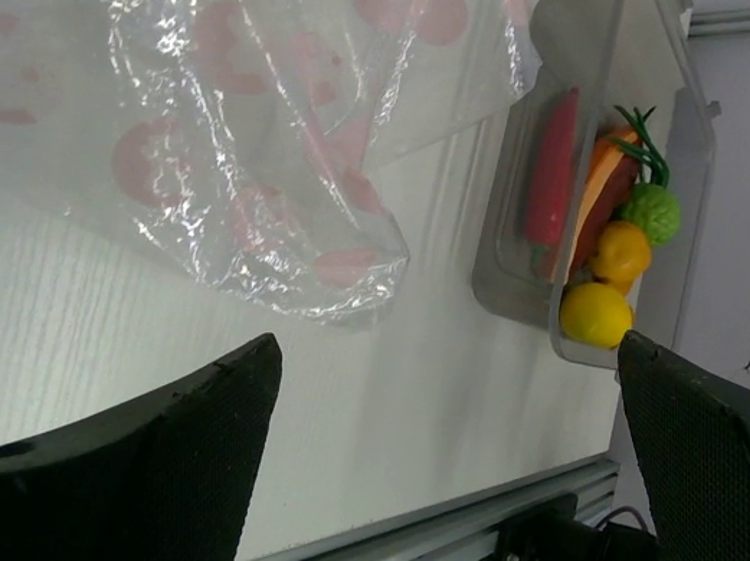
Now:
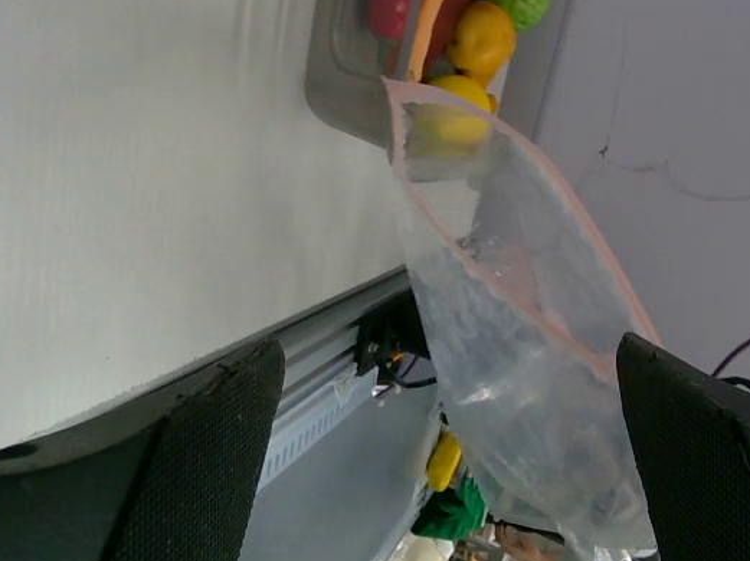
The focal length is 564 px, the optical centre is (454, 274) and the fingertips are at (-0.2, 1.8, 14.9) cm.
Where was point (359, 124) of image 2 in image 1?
[515, 314]
